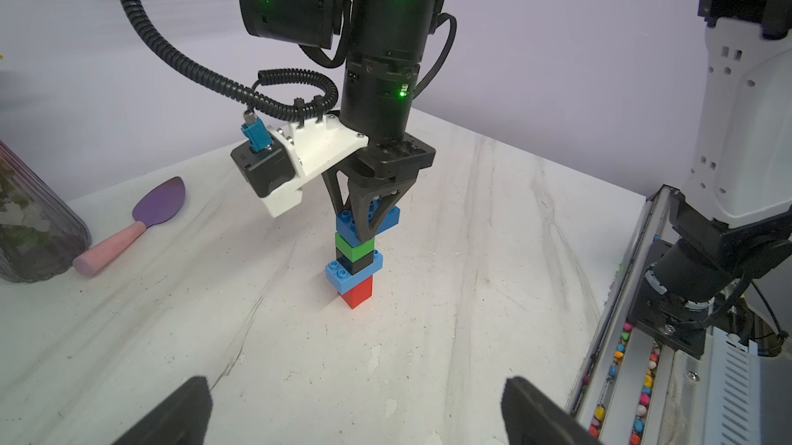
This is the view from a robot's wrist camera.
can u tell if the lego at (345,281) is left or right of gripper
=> Confirmed: left.
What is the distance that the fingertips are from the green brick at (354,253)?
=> Around 21.9 centimetres, I'd say.
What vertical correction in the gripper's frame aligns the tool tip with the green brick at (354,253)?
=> Move the gripper 7.8 centimetres down.
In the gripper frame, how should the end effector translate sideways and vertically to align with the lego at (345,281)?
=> It's 1.9 centimetres left and 11.6 centimetres down in the gripper's frame.
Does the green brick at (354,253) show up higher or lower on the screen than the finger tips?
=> The green brick at (354,253) is higher in the image.
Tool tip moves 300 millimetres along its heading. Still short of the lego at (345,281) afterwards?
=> No
